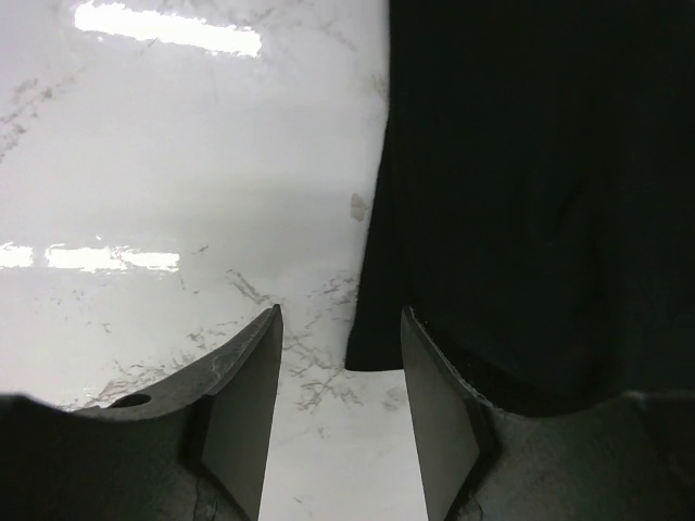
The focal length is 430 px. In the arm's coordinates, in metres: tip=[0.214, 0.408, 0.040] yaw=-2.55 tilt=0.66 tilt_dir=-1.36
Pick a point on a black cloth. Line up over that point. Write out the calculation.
Black cloth: pixel (532, 228)
Going straight down, the gripper lands at: (321, 295)
Gap right in the image ≈ 0.095 m
Gap up in the image ≈ 0.024 m
Image right, in the arm's axes = (cos(yaw), sin(yaw)) = (cos(-2.55), sin(-2.55)) = (-0.830, -0.558)
Image up, in the arm's axes = (-sin(yaw), cos(yaw)) = (0.558, -0.830)
Move = gap right × image right + gap up × image up = 0.095 × (-0.830, -0.558) + 0.024 × (0.558, -0.830) = (-0.065, -0.073) m
Target = tip + move = (0.214, 0.408) + (-0.065, -0.073) = (0.149, 0.335) m
Length of the move = √((-0.065)² + (-0.073)²) = 0.098 m
Already lined up (within 0.02 m)? 0.098 ≥ 0.02, so no
